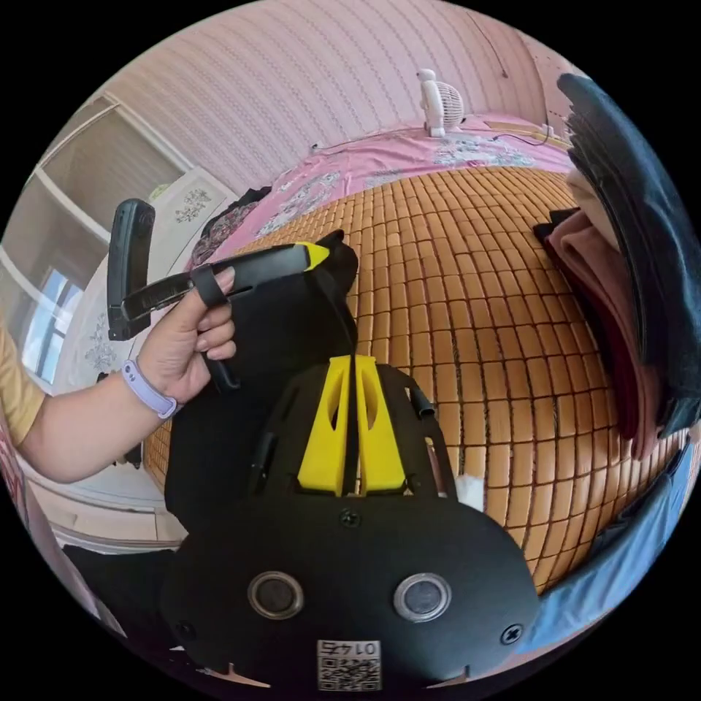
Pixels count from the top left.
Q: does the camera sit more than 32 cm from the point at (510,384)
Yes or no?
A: no
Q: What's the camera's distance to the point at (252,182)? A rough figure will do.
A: 118 cm
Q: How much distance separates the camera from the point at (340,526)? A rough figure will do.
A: 4 cm
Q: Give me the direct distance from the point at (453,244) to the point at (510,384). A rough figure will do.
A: 20 cm
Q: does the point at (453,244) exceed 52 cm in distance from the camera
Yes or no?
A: no
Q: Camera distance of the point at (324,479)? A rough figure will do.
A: 6 cm
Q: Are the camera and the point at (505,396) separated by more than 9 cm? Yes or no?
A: yes
